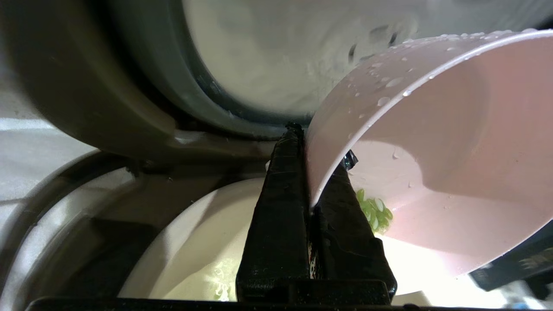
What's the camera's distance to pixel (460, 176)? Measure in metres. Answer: 0.172 metres.
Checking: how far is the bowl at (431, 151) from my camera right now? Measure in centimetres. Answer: 16.7 centimetres.
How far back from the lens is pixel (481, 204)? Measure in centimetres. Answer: 16.6 centimetres.
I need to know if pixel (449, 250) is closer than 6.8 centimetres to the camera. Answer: No.
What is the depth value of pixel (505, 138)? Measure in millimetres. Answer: 153 millimetres.
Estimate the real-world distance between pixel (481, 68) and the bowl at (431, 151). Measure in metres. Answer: 0.052 metres.
